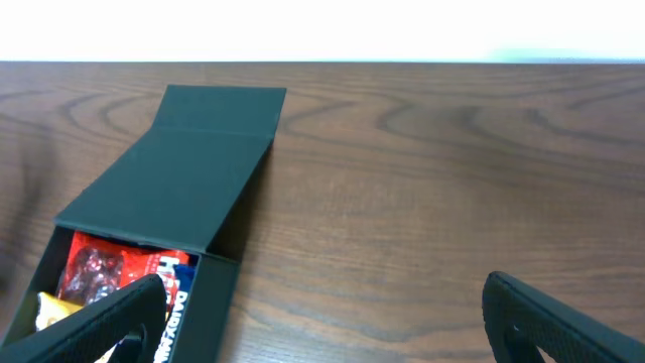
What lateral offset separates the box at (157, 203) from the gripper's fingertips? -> Left 18.3 centimetres
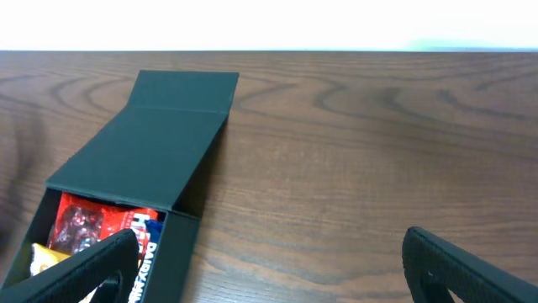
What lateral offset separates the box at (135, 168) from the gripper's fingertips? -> Left 17.7 centimetres
